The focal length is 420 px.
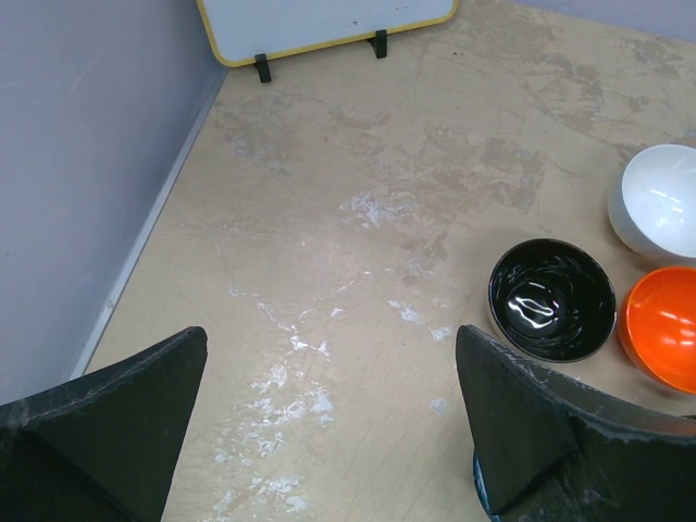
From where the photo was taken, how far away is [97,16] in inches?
14.26

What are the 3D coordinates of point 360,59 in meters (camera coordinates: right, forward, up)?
(0.009, 0.521, 0.254)

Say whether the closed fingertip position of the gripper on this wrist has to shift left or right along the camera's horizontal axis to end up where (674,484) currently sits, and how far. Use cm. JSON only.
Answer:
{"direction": "right", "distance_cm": 4.8}

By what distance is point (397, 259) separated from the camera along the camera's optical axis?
17.37 inches

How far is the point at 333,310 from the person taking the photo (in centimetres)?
42.4

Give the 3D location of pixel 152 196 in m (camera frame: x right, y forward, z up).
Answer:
(-0.238, 0.499, 0.081)

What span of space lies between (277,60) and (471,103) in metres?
0.242

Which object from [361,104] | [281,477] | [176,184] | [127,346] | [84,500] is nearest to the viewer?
[84,500]

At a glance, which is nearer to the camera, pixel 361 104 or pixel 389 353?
pixel 389 353

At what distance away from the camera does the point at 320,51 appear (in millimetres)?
523

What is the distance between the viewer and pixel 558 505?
0.249ft

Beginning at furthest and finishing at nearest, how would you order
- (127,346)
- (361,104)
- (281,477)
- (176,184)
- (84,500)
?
(361,104) → (176,184) → (127,346) → (281,477) → (84,500)

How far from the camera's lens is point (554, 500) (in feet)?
0.254

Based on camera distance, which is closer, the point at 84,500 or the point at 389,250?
the point at 84,500

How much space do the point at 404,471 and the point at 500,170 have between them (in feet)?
1.084

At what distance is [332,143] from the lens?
1.587ft

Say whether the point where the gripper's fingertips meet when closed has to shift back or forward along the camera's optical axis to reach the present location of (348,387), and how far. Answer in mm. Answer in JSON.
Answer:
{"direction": "forward", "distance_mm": 253}

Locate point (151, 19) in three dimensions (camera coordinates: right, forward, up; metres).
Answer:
(-0.205, 0.424, 0.249)

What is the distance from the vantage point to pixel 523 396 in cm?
9.0

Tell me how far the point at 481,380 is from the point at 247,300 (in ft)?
1.115

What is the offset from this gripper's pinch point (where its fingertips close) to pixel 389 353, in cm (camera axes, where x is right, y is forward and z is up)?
(4.4, 26.3, -6.2)

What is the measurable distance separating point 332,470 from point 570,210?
363 millimetres

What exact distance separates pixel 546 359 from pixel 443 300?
0.111 metres

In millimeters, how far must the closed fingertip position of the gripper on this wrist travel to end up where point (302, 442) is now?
278

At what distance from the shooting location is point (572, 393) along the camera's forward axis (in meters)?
0.086

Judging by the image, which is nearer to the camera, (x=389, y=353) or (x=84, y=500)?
(x=84, y=500)

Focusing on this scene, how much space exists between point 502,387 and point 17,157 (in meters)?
0.393
